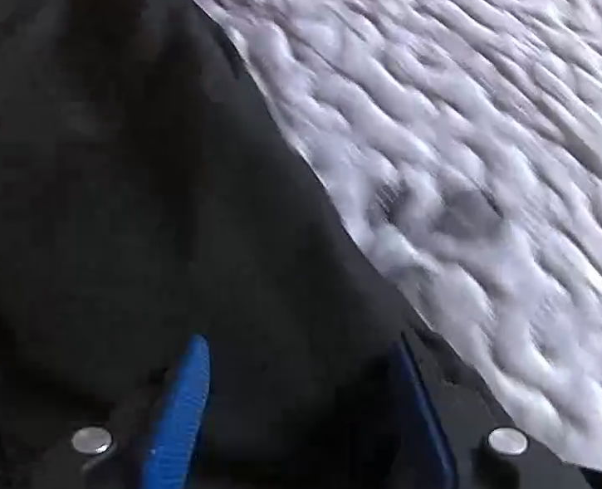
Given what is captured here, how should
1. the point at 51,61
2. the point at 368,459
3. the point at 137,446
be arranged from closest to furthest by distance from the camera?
the point at 137,446, the point at 368,459, the point at 51,61

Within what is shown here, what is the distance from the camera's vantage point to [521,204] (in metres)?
0.17

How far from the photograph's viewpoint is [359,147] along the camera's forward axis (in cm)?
18.3

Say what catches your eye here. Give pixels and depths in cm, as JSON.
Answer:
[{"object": "blanket", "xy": [584, 91], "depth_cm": 17.8}]

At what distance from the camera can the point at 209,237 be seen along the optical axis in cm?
15.4

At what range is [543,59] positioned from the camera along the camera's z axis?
0.19 m

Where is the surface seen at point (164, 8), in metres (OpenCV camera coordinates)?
(-0.057, -0.098, 0.191)

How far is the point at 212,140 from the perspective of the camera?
0.16 meters

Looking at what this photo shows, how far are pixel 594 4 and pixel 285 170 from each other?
0.17 m

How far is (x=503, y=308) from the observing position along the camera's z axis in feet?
0.51

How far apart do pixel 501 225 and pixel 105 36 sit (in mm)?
172

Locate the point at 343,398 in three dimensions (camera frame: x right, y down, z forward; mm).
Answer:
(12, 43, 136)

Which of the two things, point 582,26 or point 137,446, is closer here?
point 137,446

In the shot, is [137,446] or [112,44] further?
[112,44]

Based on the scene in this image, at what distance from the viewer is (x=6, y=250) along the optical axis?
15.7 centimetres

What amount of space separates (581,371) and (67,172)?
0.617 feet

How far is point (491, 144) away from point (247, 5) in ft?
0.41

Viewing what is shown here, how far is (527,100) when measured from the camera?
18.0 cm
